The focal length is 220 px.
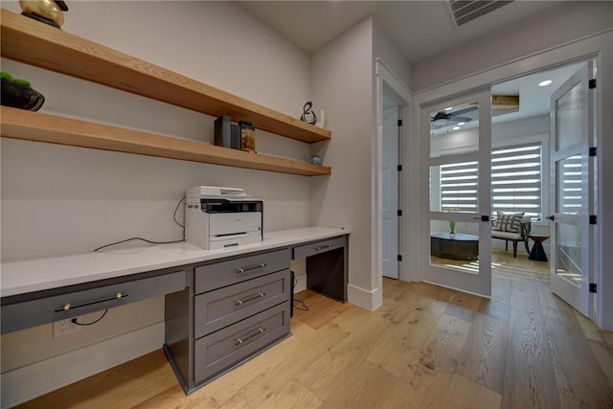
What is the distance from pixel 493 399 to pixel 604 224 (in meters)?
1.86

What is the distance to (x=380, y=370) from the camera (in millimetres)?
1403

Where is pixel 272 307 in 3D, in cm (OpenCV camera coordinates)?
(-25, 75, 162)

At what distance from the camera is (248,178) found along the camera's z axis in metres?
2.17

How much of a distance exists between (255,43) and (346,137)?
1303mm

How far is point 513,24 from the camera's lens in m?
2.27

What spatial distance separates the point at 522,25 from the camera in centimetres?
223

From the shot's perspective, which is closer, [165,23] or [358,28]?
[165,23]

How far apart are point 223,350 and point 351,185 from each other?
1748 mm

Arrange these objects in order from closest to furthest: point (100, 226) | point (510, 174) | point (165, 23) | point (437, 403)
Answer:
point (437, 403) → point (100, 226) → point (165, 23) → point (510, 174)

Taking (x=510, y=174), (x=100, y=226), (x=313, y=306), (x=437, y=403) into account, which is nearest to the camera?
(x=437, y=403)

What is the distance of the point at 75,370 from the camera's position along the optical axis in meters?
1.29

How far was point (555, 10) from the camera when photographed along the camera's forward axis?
208 cm

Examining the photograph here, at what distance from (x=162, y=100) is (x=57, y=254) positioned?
116 centimetres

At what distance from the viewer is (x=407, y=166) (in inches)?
113

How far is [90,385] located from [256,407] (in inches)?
38.6

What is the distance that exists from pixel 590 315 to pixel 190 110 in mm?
3847

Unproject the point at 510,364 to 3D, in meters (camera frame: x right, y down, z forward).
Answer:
(1.32, 1.03, 1.44)

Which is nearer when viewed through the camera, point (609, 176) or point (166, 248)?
point (166, 248)

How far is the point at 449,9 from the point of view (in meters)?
2.12

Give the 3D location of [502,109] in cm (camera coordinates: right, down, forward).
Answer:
(355, -172, 405)

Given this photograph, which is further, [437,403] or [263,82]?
[263,82]

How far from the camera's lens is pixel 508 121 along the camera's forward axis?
488 centimetres
